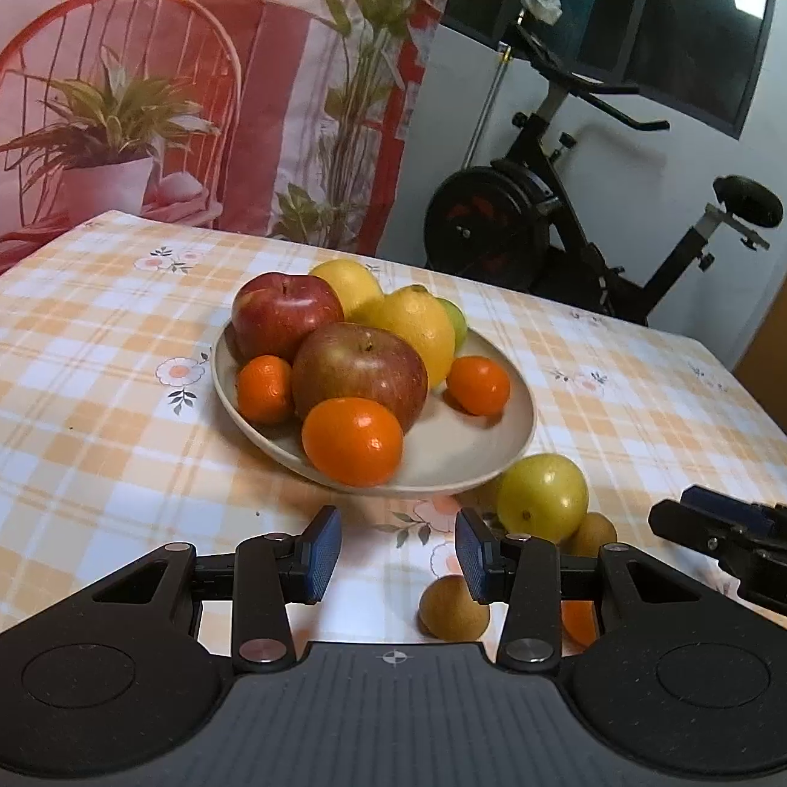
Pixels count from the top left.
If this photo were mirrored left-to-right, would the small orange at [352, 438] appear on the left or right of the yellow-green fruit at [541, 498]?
right
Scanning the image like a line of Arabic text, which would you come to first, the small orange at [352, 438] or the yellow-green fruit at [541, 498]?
the yellow-green fruit
